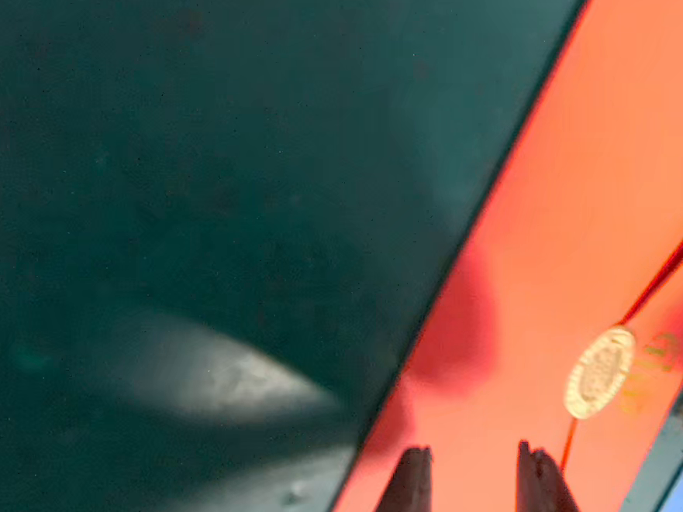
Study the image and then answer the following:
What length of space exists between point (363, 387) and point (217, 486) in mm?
25

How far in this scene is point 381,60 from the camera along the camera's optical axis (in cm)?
7.2

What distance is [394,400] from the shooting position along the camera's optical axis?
10.0 centimetres

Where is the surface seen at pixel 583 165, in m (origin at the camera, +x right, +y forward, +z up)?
(0.047, 0.093, 0.016)

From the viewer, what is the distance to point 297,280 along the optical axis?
8.2cm

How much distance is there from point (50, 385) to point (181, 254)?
0.80 inches

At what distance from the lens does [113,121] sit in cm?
6.5

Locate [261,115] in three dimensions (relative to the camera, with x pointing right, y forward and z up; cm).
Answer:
(-0.9, 7.0, 1.7)

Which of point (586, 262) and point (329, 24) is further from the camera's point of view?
point (586, 262)

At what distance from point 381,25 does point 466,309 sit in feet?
0.168

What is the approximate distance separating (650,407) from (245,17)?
0.147 meters

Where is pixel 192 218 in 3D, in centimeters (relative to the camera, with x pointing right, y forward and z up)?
(-1.8, 7.3, 0.5)

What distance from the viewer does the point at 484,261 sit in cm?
9.4

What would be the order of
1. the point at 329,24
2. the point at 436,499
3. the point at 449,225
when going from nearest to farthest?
the point at 329,24, the point at 449,225, the point at 436,499

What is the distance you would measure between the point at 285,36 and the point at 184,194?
0.022 meters

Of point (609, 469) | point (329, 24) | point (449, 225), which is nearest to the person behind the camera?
point (329, 24)

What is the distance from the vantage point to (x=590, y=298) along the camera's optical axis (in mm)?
111

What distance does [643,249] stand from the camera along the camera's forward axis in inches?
4.41

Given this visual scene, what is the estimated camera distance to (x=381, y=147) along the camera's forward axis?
0.077 metres

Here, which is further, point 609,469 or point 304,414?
point 609,469

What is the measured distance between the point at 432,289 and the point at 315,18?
0.047 metres

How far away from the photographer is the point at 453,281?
0.307 ft

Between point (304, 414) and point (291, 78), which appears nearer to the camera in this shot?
point (291, 78)
